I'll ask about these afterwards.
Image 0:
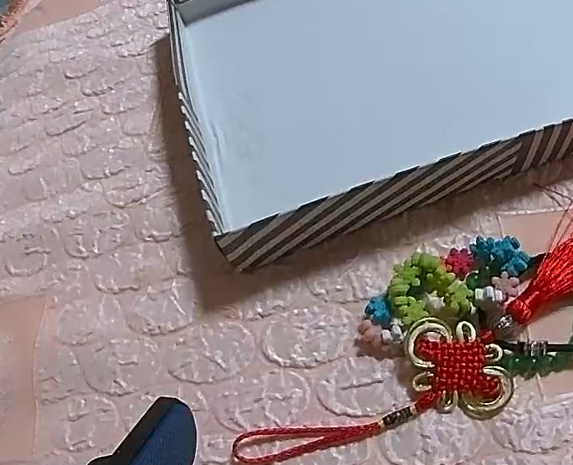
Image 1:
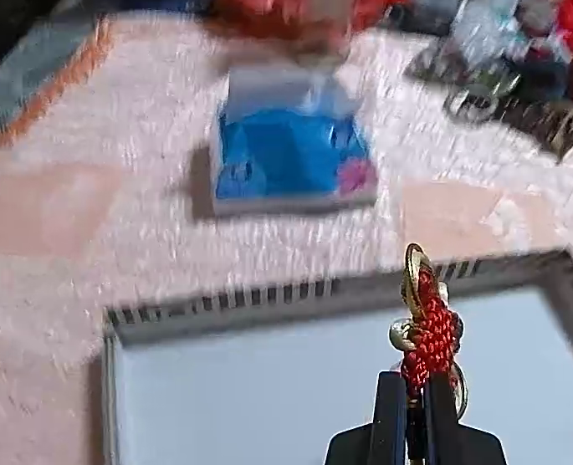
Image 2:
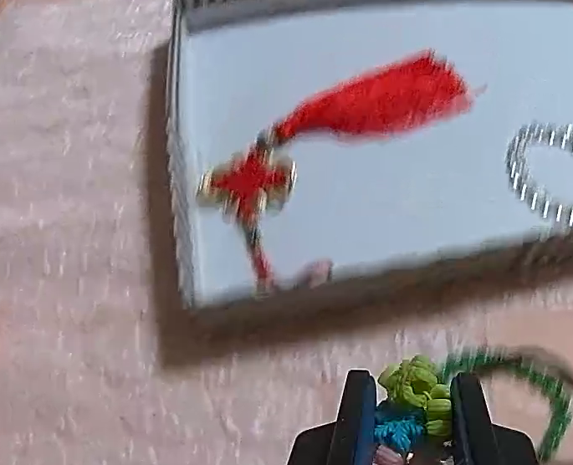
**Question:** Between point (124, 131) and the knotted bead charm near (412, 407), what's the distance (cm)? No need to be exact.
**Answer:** 25 cm.

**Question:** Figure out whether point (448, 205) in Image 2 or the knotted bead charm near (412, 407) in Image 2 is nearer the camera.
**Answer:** The knotted bead charm near (412, 407) in Image 2.

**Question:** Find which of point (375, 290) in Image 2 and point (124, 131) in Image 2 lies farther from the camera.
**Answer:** Point (124, 131) in Image 2.

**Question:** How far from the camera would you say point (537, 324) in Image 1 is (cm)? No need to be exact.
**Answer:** 34 cm.

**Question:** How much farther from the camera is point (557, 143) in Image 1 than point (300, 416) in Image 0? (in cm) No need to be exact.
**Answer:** 28 cm.

